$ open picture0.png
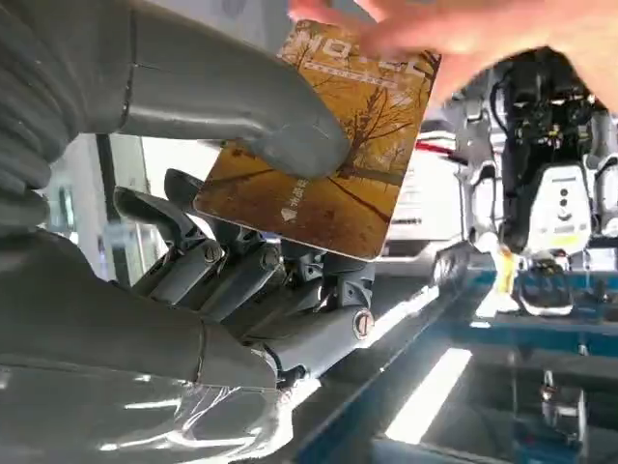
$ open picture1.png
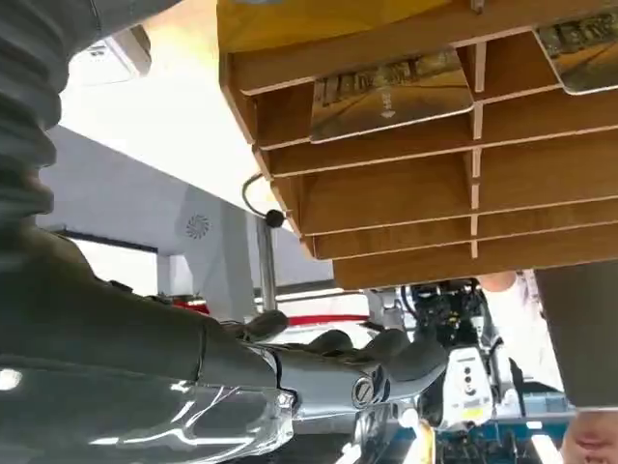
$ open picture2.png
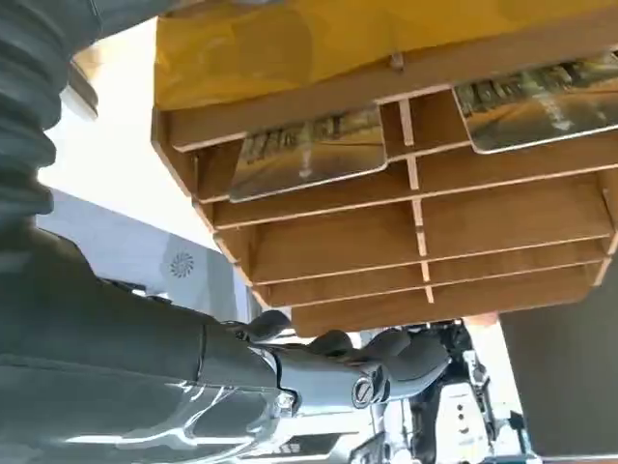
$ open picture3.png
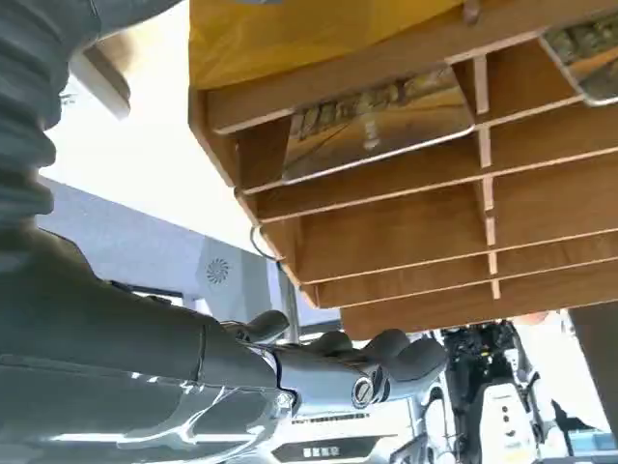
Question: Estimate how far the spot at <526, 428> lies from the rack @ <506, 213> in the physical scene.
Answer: Around 2.02 metres

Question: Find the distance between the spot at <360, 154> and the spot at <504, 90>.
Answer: Around 0.07 metres

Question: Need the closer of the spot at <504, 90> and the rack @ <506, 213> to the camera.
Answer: The spot at <504, 90>

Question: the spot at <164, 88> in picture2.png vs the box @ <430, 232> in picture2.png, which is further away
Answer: The box @ <430, 232> in picture2.png

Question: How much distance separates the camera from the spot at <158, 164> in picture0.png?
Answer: Around 3.16 metres

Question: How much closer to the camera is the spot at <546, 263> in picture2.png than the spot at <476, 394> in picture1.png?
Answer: 1.69 metres

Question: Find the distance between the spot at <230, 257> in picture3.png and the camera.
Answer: Around 1.51 metres

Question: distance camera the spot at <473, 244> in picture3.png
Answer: Around 0.20 metres

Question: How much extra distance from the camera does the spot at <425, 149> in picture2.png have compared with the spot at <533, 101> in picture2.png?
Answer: Around 0.04 metres

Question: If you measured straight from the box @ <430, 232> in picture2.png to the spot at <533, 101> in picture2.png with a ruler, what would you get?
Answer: Around 0.10 metres

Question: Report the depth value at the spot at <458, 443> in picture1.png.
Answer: Around 2.00 metres

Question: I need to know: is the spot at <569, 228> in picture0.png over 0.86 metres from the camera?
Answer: Yes

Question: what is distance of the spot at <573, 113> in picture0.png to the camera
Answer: Around 1.63 metres

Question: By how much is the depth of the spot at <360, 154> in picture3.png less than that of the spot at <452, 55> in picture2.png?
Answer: 0.04 metres

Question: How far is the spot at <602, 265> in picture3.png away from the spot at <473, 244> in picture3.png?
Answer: Around 0.08 metres

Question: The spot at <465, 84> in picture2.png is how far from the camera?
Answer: Around 0.15 metres

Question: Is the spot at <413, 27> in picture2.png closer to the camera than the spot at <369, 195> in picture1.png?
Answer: Yes

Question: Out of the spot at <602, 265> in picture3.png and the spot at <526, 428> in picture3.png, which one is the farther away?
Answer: The spot at <526, 428> in picture3.png

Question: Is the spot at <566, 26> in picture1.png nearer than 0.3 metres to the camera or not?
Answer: Yes

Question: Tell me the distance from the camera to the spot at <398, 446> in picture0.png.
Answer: Around 2.38 metres

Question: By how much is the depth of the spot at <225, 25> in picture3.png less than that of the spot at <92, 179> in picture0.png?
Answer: 3.35 metres

